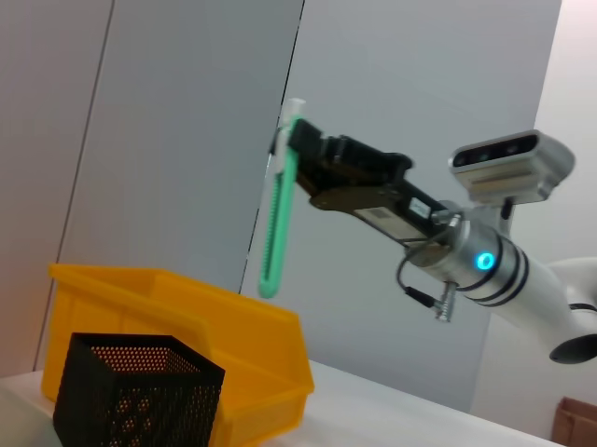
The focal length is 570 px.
closer to camera: the yellow trash can at pixel column 233, row 334 or the point at column 127, row 182?
Of the two, the yellow trash can at pixel column 233, row 334 and the point at column 127, row 182, the one nearest the camera is the yellow trash can at pixel column 233, row 334.

What's the camera's distance to the point at column 344, row 429?
Relative to the camera, the point at column 344, row 429 sits at a depth of 60.2 centimeters.

distance from the yellow trash can at pixel column 233, row 334 to the point at column 55, row 47?
As the crow flies, the yellow trash can at pixel column 233, row 334 to the point at column 55, row 47 is 31.2 centimeters.

What's the camera depth reading for the point at column 545, row 375?
The point at column 545, row 375 appears at a camera distance of 239.8 centimeters.

What distance is the point at column 241, row 399 from the camera at?
The z-distance from the camera to the point at column 241, row 399 is 53.5 centimeters.

What is the depth value of the point at column 55, row 47?
As far as I can tell, the point at column 55, row 47 is 51.9 centimeters from the camera.

Give me the direct distance from the point at column 545, row 375 to the point at column 127, row 182.
Going straight from the point at column 545, row 375 to the point at column 127, row 182 covers 225.6 centimeters.

Depth to the point at column 211, row 185, please.
The z-distance from the camera to the point at column 211, row 185 is 79.6 centimeters.

